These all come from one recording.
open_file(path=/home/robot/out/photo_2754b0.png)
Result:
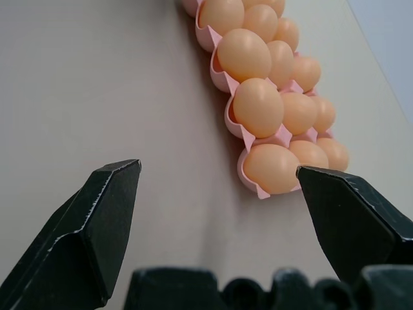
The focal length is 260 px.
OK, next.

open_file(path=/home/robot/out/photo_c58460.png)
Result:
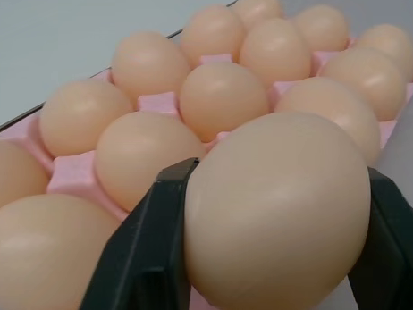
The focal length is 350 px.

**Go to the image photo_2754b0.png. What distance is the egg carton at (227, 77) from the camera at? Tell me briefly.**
The egg carton at (227, 77) sits 0.200 m from the camera.

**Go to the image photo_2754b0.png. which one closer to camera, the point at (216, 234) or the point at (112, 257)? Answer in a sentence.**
From the camera's viewpoint, the closer of the point at (216, 234) and the point at (112, 257) is the point at (112, 257).

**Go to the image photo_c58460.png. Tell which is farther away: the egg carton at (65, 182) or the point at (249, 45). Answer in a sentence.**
Comparing how far the egg carton at (65, 182) and the point at (249, 45) are from the camera, the farther is the point at (249, 45).

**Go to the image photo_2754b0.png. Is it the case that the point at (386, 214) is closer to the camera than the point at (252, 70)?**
Yep.

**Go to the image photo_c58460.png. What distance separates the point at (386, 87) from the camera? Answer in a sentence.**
The distance from the camera to the point at (386, 87) is 0.144 m.

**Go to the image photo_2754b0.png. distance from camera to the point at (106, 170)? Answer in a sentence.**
Seen from the camera, the point at (106, 170) lies at a depth of 0.075 m.

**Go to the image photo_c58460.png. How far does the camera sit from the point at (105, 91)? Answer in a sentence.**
The estimated depth of the point at (105, 91) from the camera is 0.141 m.

